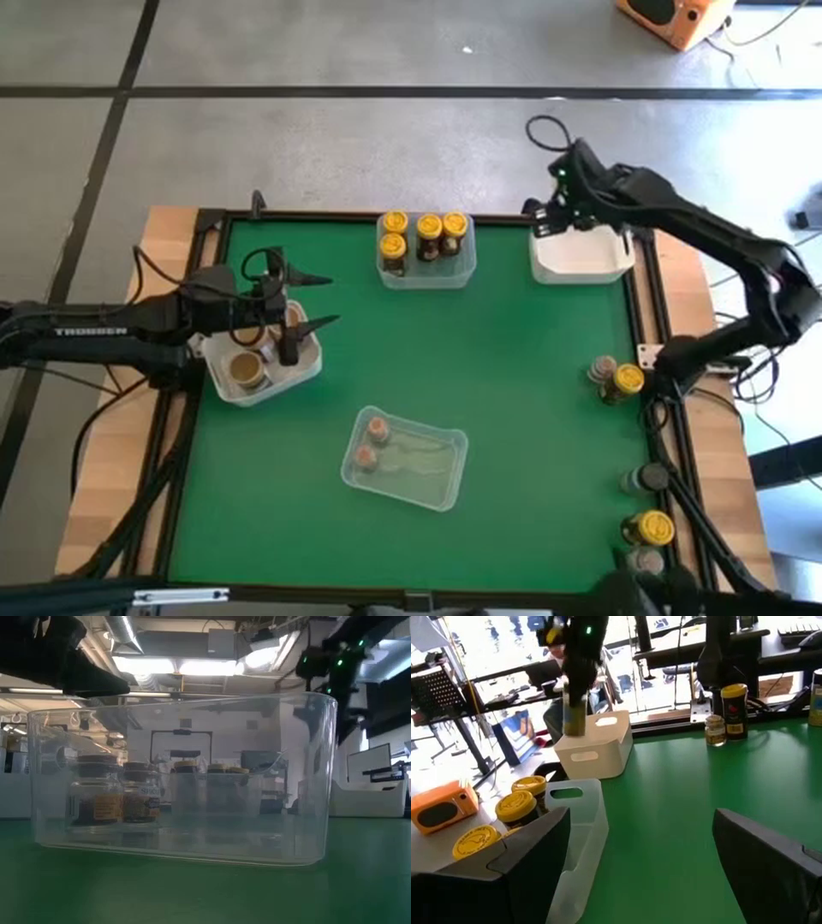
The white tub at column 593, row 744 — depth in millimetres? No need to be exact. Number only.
536
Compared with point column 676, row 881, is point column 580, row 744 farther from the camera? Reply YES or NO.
YES
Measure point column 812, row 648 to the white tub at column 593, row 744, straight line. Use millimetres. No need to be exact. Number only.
761
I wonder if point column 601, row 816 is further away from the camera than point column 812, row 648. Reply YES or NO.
NO
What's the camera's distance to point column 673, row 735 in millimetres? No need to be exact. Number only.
674
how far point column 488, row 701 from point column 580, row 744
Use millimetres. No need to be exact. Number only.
1887
